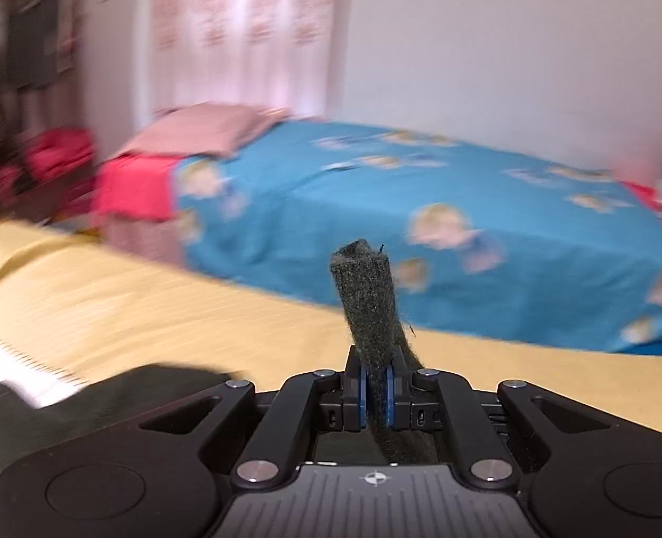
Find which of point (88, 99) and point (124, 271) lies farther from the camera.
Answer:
point (88, 99)
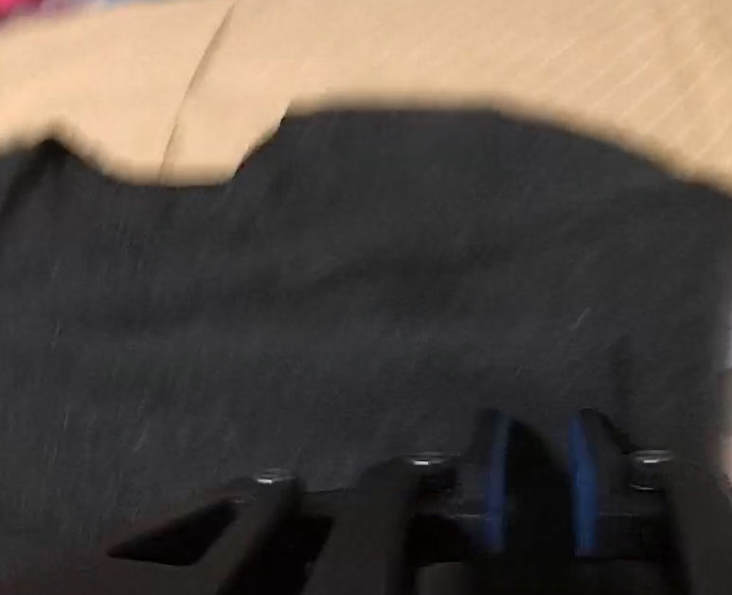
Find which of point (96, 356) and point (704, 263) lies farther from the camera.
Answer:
point (96, 356)
